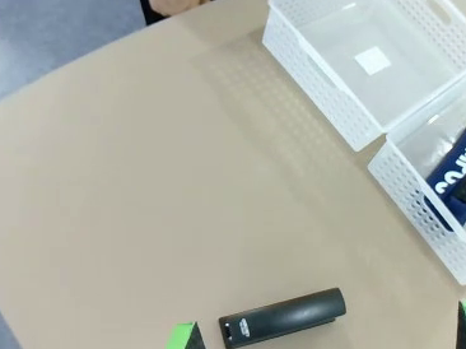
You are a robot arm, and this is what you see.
> What length does the small black stapler at (282, 317) have?
(a) 12.0 centimeters (b) 6.1 centimeters (c) 3.1 centimeters
a
> How far does the camera sit from the small white label at (372, 63)?
(a) 63.8 centimeters (b) 270.5 centimeters (c) 103.2 centimeters (d) 167.1 centimeters
a
> In this image, is the small black stapler at (282, 317) narrower than 7 centimeters?
(a) Yes (b) No
a
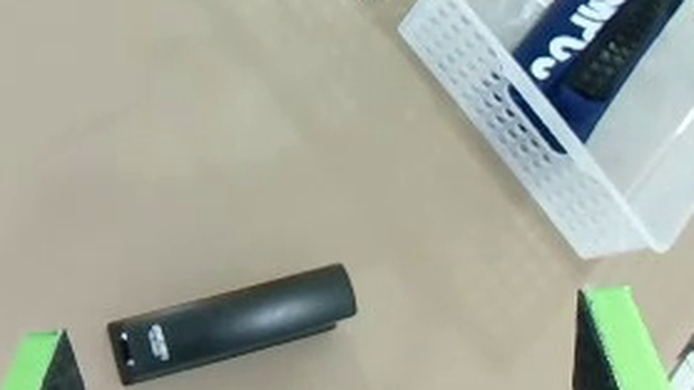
> What length does the stapler at (232, 324) have?
(a) 21.8 centimeters (b) 39.6 centimeters (c) 11.9 centimeters
c
> How far does the camera sit from the stapler at (232, 324)?
(a) 87.0 centimeters (b) 41.6 centimeters
b
> In this image, is the stapler at (232, 324) narrower than 7.8 centimeters?
(a) No (b) Yes
b
